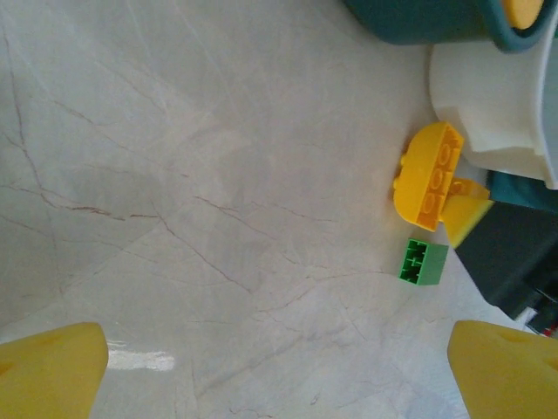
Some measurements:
1. I'd like the distance from the camera to the white tub at (497, 96).
184 millimetres
2. quick check: the point at (274, 170) or the green lego at (424, 262) closer to cam?
the point at (274, 170)
3. How far from the white tub at (497, 96) is the point at (202, 382)?
209 millimetres
4. Report the point-to-point distance between the green lego at (424, 262) and the point at (174, 193).
188 millimetres
5. Which sits in front relative to the camera, the point at (495, 359) or the point at (202, 382)?
the point at (495, 359)
